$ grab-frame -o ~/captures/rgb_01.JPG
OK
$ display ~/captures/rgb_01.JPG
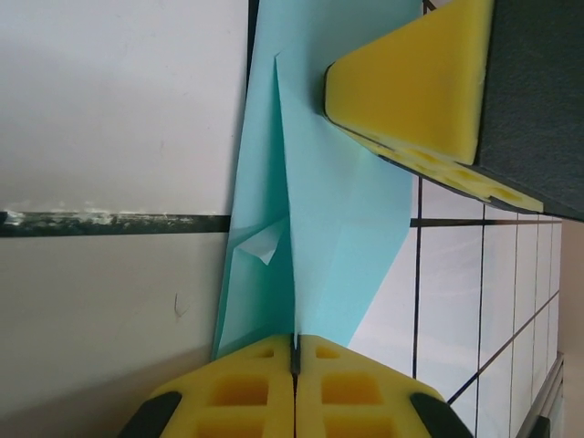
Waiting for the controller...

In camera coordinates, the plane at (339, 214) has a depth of 11.7 cm.
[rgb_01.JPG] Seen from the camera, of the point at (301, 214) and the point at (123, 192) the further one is the point at (301, 214).
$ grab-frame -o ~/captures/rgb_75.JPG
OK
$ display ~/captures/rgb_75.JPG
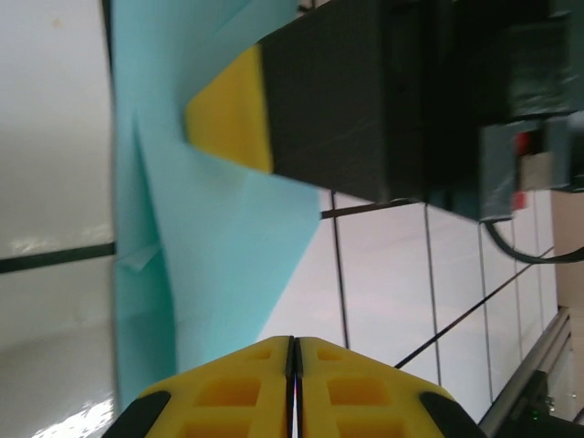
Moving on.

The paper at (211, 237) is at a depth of 13.6 cm.
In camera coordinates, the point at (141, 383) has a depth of 11.6 cm.
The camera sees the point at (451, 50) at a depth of 9.7 cm.
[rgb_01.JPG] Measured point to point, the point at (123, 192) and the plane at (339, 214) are 6.9 cm apart.
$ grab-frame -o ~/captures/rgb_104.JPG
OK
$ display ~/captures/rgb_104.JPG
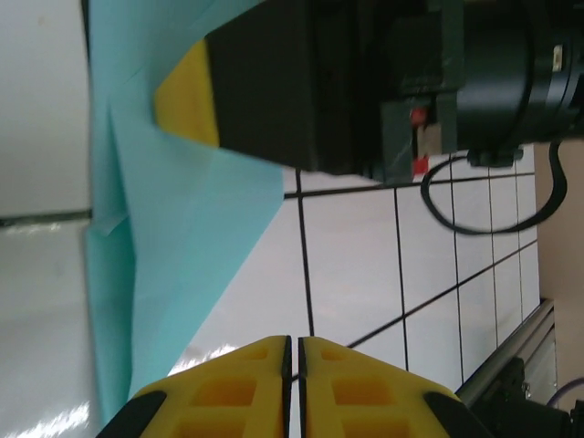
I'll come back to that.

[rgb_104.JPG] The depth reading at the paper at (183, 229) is 15.6 cm.
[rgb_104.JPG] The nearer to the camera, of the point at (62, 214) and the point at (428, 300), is the point at (62, 214).
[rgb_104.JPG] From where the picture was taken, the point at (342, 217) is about 22.9 cm away.
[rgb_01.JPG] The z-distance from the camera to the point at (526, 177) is 7.6 cm.
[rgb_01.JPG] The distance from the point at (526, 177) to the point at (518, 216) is 28.0 cm.
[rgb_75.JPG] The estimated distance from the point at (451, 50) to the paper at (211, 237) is 9.8 cm.
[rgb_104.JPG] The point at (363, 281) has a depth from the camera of 24.4 cm.
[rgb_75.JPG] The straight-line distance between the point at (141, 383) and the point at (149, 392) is 6.0 cm.
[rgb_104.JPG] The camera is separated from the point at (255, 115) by 11.8 cm.
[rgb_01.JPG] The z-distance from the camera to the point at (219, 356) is 8.4 cm.
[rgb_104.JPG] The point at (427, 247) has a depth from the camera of 30.5 cm.
